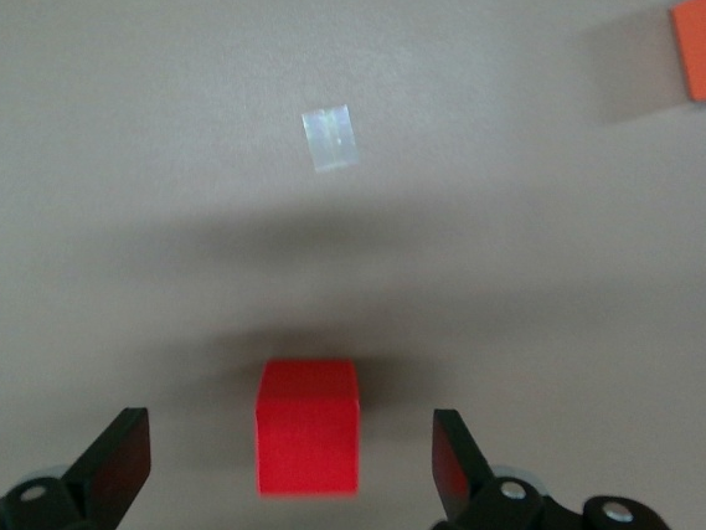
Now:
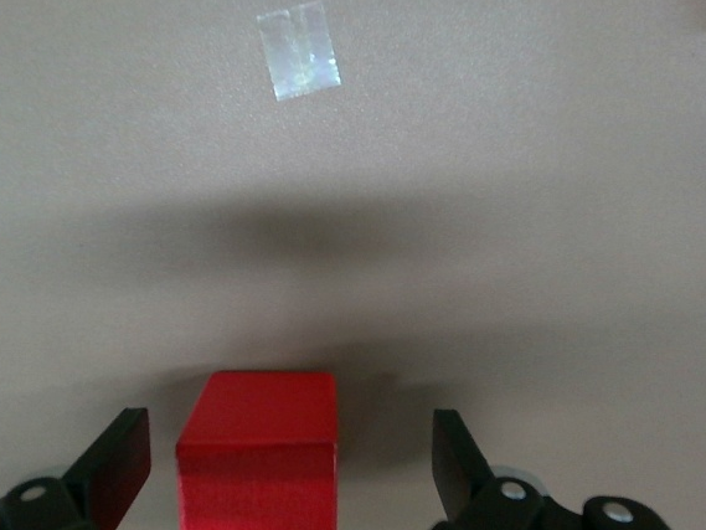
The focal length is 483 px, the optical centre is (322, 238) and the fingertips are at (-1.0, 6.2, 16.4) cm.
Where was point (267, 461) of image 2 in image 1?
[313, 421]
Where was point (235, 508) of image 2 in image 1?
[292, 456]
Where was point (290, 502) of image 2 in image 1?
[328, 448]
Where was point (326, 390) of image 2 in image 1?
[349, 373]
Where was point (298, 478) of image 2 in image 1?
[333, 434]
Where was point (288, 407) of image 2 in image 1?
[324, 386]
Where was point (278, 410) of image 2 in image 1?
[317, 388]
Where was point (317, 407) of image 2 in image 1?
[343, 385]
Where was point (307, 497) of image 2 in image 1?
[339, 444]
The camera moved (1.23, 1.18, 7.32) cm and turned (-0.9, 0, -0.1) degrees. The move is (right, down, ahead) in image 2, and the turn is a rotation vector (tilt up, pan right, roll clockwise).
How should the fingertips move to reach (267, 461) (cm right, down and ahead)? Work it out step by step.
Match in image 1: (313, 421)
Lens distortion: small
Corrected for the turn = (313, 421) rotated by (0.9, 0, 0.1) degrees = (313, 412)
Shift in y = 412 - 461 = -49 px
Pixels from centre = 412 - 238 = 174 px
Depth = (focal length × move down - pixels from centre × move ahead) / shift = (483 × 1.18 - 174 × 7.32) / (-49) = (569.94 - 1273.68) / (-49) = -703.74 / (-49) = 14.4 cm
Right of the camera = (x - centre x) × depth / focal length = (267 - 322) × 14.4 / 483 = -1.6 cm
Down from the camera = (y - centre y) × depth / focal length = (461 - 238) × 14.4 / 483 = 6.6 cm
From the fingertips = (right, down, depth) - fingertips = (-1.6, 6.6, 14.4) - (-1.0, 6.2, 16.4) = (-0.6, 0.4, -2.0) cm
Is that point where the fingertips would close? yes
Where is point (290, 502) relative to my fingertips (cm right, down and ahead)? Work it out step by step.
Match in image 1: (328, 448)
Lens distortion: small
Corrected for the turn = (328, 448) rotated by (0.9, 0, 0.1) degrees = (328, 439)
Shift in y = 439 - 502 = -63 px
Pixels from centre = 439 - 238 = 201 px
Depth = (focal length × move down - pixels from centre × move ahead) / shift = (483 × 1.18 - 201 × 7.32) / (-63) = (569.94 - 1471.32) / (-63) = -901.38 / (-63) = 14.3 cm
Right of the camera = (x - centre x) × depth / focal length = (290 - 322) × 14.3 / 483 = -0.9 cm
Down from the camera = (y - centre y) × depth / focal length = (502 - 238) × 14.3 / 483 = 7.8 cm
From the fingertips = (right, down, depth) - fingertips = (-0.9, 7.8, 14.3) - (-1.0, 6.2, 16.4) = (0.1, 1.6, -2.1) cm
Is that point where the fingertips would close? maybe
